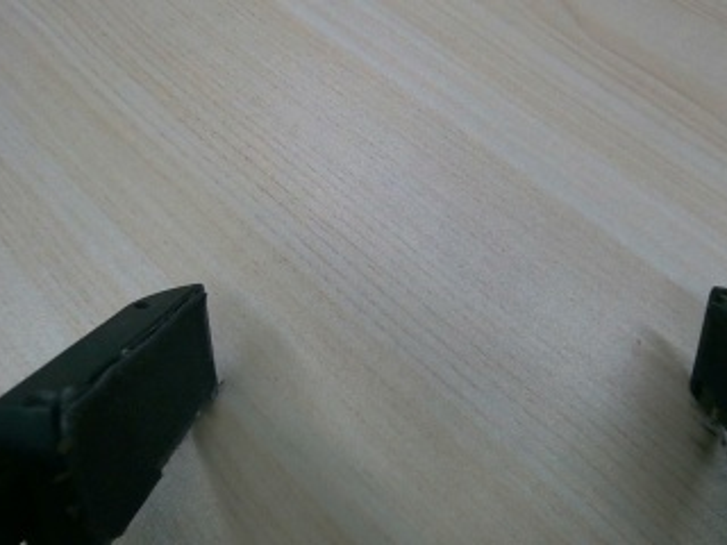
What depth does the camera see the point at (273, 423) at? It's 105 mm away.
Give me the range from the camera to the point at (639, 509). Around 93 mm.
Say the depth of the point at (226, 425). Looks like 105 mm.
Tell me: the point at (721, 373) or the point at (196, 162), which is nearer the camera? Pretty sure it's the point at (721, 373).
Which is farther from the spot the photo was taken from, the point at (296, 498) or the point at (207, 116)? The point at (207, 116) is deeper.
